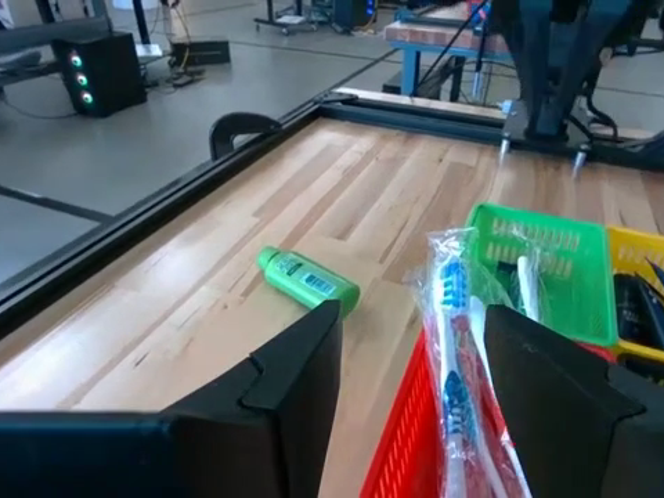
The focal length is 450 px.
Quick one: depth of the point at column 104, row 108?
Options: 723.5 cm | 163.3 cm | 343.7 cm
343.7 cm
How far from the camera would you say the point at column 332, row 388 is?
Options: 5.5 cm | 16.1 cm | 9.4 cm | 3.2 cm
9.4 cm
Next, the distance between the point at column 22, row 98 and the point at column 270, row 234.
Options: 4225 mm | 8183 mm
4225 mm
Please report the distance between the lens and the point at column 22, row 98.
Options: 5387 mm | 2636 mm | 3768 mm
3768 mm
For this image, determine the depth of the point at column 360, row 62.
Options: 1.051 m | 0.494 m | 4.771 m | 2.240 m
4.771 m
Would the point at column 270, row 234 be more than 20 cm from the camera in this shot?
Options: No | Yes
Yes
